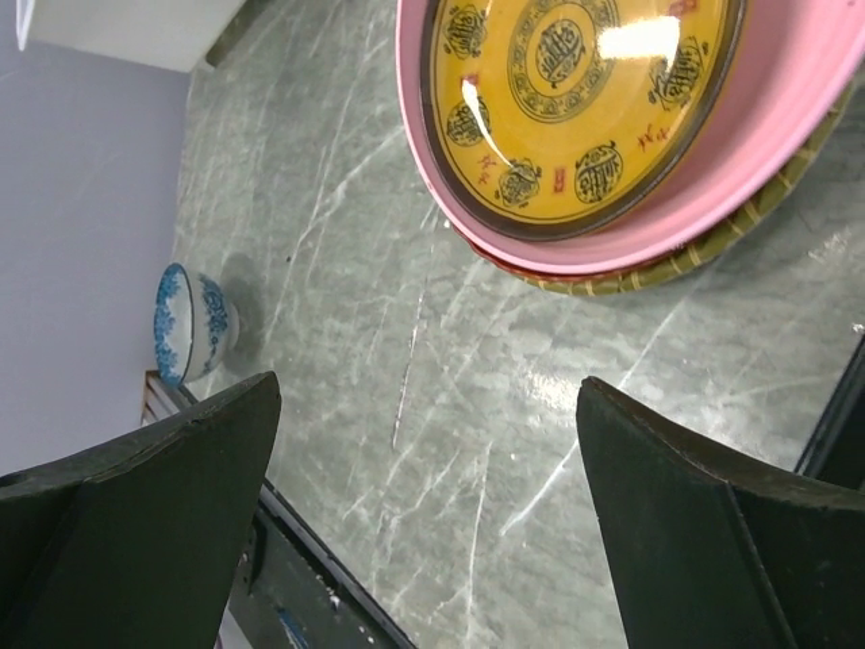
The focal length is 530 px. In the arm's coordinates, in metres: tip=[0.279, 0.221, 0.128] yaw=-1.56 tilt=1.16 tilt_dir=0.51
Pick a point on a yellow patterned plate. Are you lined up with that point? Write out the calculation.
Yellow patterned plate: at (562, 104)
Where the gripper would land if lowered vertically: (635, 376)
Gap right in the picture ≈ -0.009 m
Gap up in the picture ≈ 0.110 m
Picture right, in the arm's axes = (cos(yaw), sin(yaw)) = (cos(-1.56), sin(-1.56)) = (0.011, -1.000)
Picture up, in the arm's axes = (-sin(yaw), cos(yaw)) = (1.000, 0.011)
Move = gap right · picture right + gap up · picture up = -0.009 · (0.011, -1.000) + 0.110 · (1.000, 0.011) = (0.110, 0.010) m
Target = tip + move = (0.279, 0.221) + (0.110, 0.010) = (0.389, 0.231) m
Length of the move = √(0.110² + 0.010²) = 0.110 m
Lined up (within 0.02 m)? 0.110 ≥ 0.02, so no
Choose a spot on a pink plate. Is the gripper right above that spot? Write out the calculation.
Pink plate: at (800, 46)
Where the gripper would land if lowered vertically: (635, 376)
Gap right in the picture ≈ 0.076 m
Gap up in the picture ≈ 0.095 m
Picture right, in the arm's axes = (cos(yaw), sin(yaw)) = (cos(-1.56), sin(-1.56)) = (0.011, -1.000)
Picture up, in the arm's axes = (-sin(yaw), cos(yaw)) = (1.000, 0.011)
Move = gap right · picture right + gap up · picture up = 0.076 · (0.011, -1.000) + 0.095 · (1.000, 0.011) = (0.096, -0.075) m
Target = tip + move = (0.279, 0.221) + (0.096, -0.075) = (0.375, 0.146) m
Length of the move = √(0.096² + (-0.075)²) = 0.122 m
Lined up (within 0.02 m)? 0.122 ≥ 0.02, so no
